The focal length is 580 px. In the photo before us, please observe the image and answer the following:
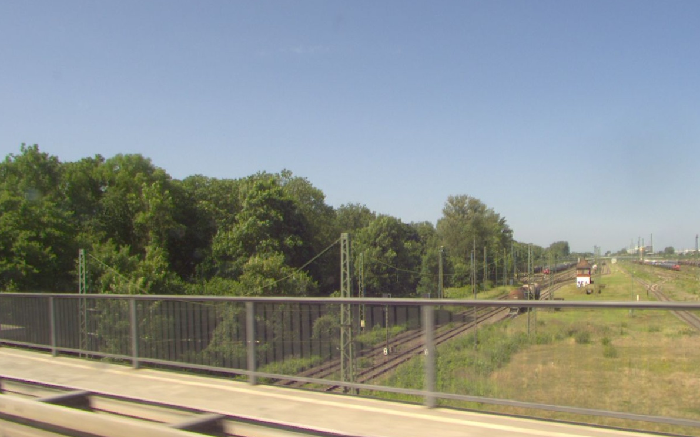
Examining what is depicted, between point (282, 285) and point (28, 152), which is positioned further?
point (28, 152)

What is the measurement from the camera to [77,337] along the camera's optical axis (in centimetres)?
911

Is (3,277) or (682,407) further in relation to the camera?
(3,277)

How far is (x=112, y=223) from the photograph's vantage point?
72325 mm

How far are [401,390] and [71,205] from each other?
5444 centimetres

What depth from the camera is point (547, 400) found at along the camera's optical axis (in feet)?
124

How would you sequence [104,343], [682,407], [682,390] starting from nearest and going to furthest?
[104,343] → [682,407] → [682,390]

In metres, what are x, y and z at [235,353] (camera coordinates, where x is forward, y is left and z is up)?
(6.74, 1.33, -1.53)

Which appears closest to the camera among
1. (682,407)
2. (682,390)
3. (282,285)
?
(682,407)

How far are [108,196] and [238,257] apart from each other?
1672 centimetres

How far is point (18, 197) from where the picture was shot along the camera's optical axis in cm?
5765

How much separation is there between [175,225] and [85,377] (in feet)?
237

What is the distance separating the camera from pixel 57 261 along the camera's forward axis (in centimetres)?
5844

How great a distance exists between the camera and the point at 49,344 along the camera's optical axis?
9779 mm

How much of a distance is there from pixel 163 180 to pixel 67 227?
17282mm

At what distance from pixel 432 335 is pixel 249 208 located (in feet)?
240

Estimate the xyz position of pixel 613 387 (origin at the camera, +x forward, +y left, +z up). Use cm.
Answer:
(4091, -1972, -1210)

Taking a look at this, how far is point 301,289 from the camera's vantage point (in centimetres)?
6448

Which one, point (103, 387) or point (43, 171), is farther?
point (43, 171)

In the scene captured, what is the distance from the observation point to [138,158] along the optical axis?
253ft

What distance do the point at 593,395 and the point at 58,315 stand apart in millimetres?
37716

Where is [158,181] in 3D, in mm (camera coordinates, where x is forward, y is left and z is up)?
(71939, 22777, 4097)

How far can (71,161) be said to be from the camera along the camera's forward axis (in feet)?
269
